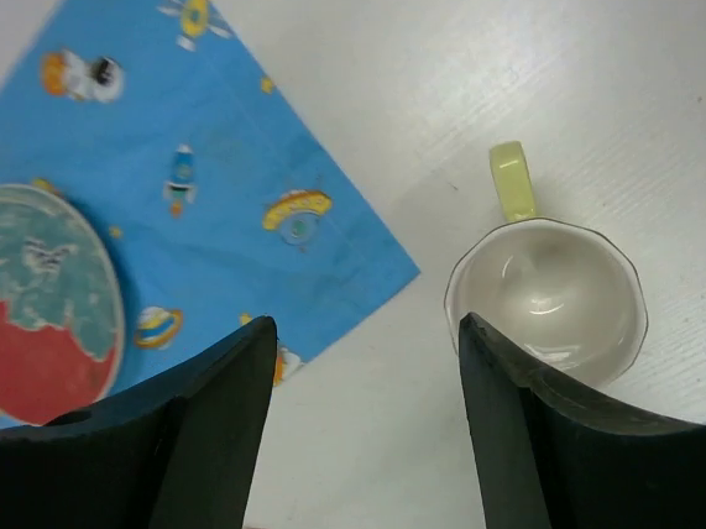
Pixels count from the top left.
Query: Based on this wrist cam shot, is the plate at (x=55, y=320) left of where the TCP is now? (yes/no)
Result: yes
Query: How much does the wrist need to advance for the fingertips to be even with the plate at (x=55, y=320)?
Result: ~155 millimetres
